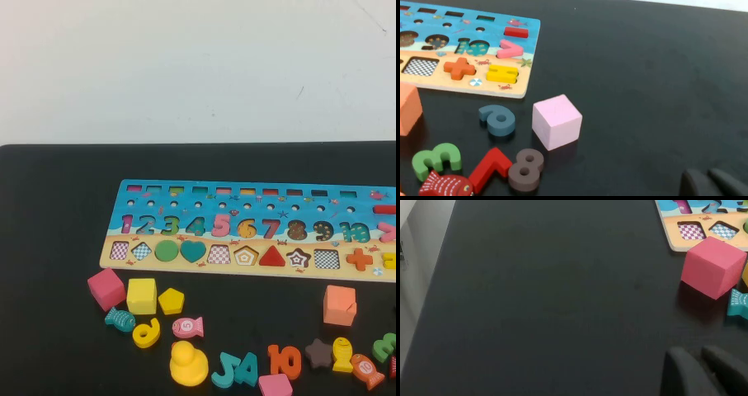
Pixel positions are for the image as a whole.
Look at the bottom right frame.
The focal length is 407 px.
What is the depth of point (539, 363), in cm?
32.1
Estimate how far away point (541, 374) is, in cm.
31.2
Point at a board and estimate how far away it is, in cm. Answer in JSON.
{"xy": [698, 208], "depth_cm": 48.8}
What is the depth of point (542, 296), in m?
0.381
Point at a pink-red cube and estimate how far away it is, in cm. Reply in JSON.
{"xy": [712, 267], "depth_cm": 36.5}
